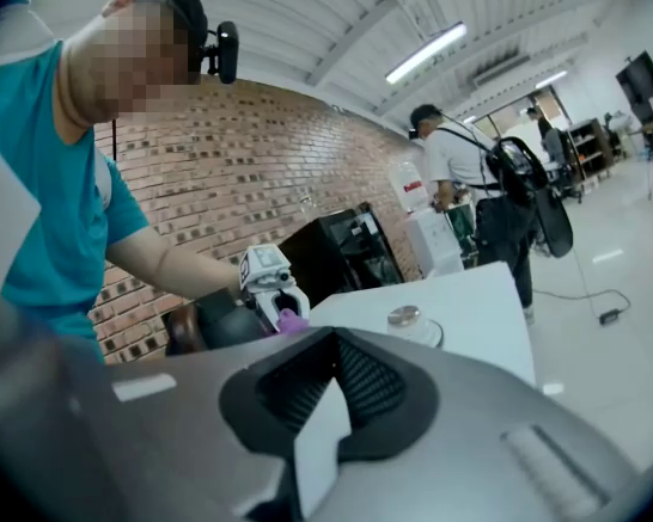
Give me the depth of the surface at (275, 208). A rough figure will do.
Maybe 40 inches.

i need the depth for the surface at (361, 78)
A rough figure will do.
It's about 73 inches away.

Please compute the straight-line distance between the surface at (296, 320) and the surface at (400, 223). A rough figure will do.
It comes to 79 inches.

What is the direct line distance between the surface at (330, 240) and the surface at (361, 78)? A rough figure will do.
It's about 113 inches.

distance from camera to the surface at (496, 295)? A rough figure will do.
Depth: 9 inches.

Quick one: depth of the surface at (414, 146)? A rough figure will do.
146 inches or so.

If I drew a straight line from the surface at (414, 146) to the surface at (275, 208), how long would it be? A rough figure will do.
approx 175 inches

